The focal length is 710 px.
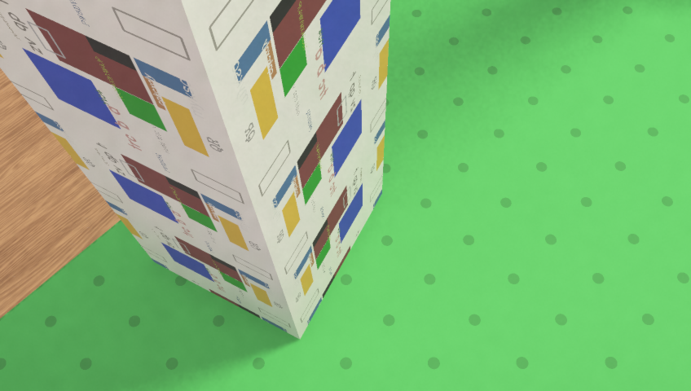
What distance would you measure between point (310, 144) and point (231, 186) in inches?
1.30

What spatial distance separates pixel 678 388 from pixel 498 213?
0.100 metres

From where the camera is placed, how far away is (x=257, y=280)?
0.240 metres

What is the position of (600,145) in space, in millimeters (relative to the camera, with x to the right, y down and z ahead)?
(118, -23, 329)

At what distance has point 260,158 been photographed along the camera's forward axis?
0.164 metres

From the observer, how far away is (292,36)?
150mm

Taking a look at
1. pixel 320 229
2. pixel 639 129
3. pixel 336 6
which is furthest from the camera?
pixel 639 129

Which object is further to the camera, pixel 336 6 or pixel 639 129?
pixel 639 129

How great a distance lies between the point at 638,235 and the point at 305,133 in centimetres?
18.9

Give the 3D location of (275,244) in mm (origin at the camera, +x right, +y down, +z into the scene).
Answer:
(-20, 14, 203)

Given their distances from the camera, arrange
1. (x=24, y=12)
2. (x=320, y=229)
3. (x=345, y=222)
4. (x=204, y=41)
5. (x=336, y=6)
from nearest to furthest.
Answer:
(x=204, y=41) → (x=24, y=12) → (x=336, y=6) → (x=320, y=229) → (x=345, y=222)

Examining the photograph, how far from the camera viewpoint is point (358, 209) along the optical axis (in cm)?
28.9

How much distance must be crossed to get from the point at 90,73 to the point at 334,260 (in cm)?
15.5

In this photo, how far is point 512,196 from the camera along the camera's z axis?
319mm

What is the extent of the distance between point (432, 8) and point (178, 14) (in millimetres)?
274

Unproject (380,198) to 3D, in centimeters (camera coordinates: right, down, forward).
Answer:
(1.6, 0.1, 32.1)

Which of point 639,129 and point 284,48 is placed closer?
point 284,48

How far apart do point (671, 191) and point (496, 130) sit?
0.268ft

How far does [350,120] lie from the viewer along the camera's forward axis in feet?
0.723

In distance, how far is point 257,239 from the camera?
197 mm

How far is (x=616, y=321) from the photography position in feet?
0.964

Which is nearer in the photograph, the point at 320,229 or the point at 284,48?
the point at 284,48

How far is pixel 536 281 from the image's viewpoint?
30.2cm
